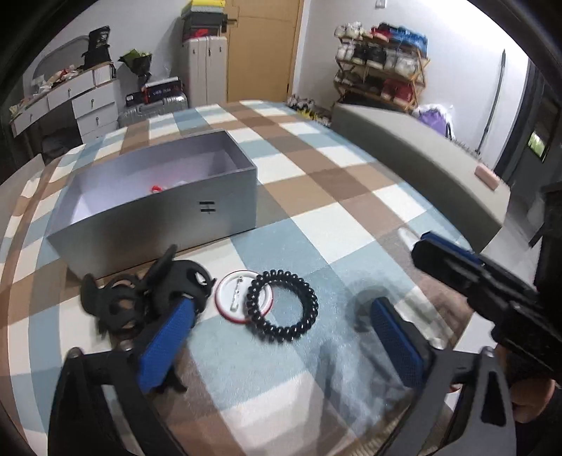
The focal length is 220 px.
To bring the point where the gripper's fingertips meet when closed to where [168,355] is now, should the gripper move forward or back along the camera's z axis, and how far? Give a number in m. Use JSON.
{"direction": "back", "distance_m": 0.054}

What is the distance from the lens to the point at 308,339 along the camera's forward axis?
0.451 feet

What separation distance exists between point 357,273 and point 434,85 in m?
1.548

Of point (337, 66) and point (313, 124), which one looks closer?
point (313, 124)

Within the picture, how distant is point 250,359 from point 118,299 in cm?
9.7

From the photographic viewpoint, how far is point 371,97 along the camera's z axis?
1137 mm

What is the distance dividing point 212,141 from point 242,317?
0.593ft

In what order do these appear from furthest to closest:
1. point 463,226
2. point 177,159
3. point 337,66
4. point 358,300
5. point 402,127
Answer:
1. point 337,66
2. point 402,127
3. point 463,226
4. point 177,159
5. point 358,300

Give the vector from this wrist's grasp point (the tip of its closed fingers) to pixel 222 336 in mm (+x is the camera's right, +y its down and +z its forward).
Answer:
(-40, 31, 3)

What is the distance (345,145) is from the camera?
363 mm

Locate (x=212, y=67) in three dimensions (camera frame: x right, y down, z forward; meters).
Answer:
(-0.488, -1.220, 1.105)

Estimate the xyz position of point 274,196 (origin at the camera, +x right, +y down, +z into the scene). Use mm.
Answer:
(-8, -48, 236)

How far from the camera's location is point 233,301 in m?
0.148

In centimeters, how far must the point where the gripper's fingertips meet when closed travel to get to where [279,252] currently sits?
6.1

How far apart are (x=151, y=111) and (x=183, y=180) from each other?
1.240 m

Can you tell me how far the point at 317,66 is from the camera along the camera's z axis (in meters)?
1.657

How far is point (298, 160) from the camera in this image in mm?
299

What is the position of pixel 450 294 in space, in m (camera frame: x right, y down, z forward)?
(0.174, 0.057, 0.168)

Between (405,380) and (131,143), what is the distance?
50.8 centimetres

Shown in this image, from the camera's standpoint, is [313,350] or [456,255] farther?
[313,350]

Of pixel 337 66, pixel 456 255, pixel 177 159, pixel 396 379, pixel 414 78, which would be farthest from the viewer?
pixel 337 66

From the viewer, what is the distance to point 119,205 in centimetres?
11.5

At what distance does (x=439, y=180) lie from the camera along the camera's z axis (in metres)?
0.273

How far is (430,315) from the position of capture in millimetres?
153

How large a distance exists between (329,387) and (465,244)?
0.878 feet

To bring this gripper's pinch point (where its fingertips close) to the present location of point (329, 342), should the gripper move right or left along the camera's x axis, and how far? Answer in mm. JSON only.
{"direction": "right", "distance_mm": 34}
